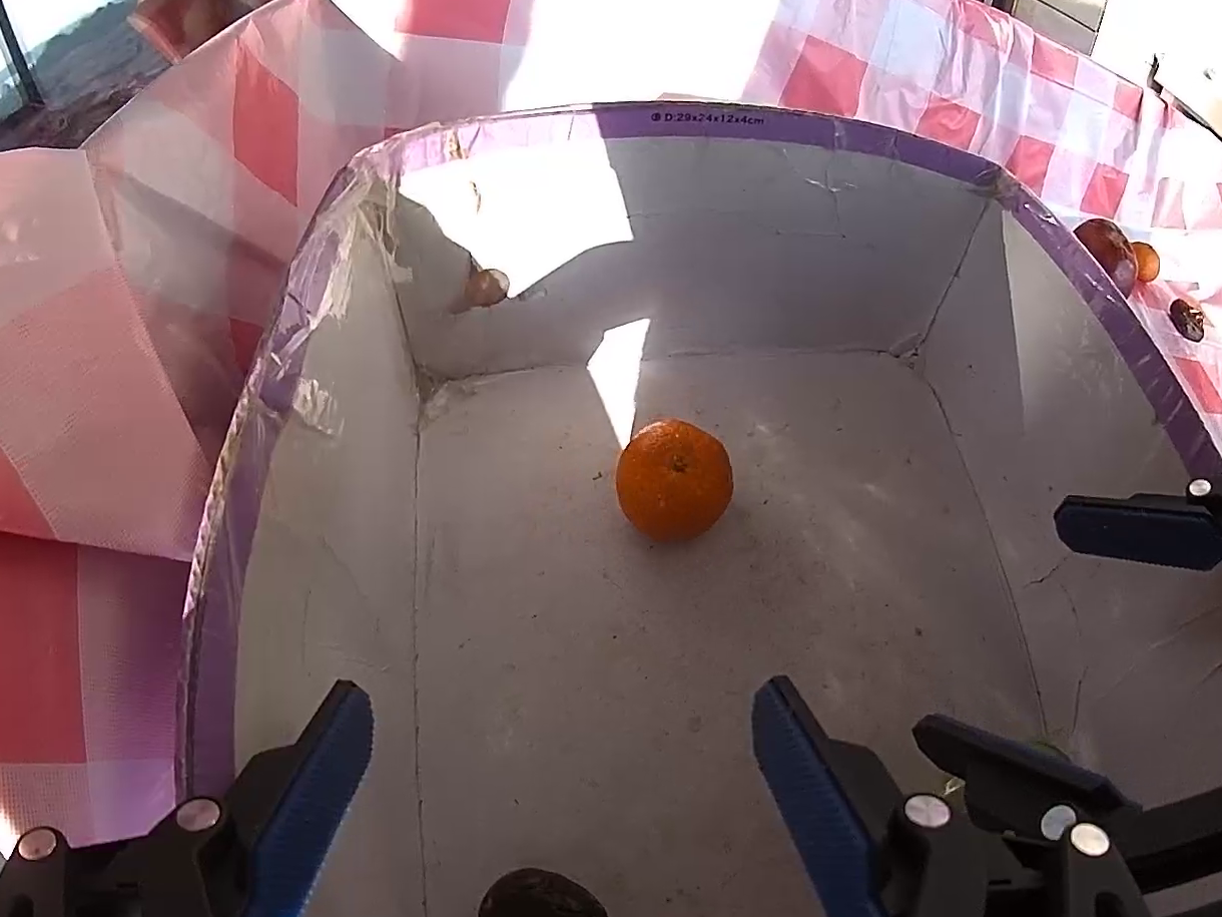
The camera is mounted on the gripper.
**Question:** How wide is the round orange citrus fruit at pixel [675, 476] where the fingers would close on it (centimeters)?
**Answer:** 4.1 centimeters.

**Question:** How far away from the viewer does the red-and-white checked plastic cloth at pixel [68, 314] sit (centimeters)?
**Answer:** 7.6 centimeters.

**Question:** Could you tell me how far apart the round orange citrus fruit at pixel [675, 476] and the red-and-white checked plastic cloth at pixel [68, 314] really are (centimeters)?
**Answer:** 18.1 centimeters.

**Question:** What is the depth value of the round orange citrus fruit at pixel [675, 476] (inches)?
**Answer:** 8.2 inches.

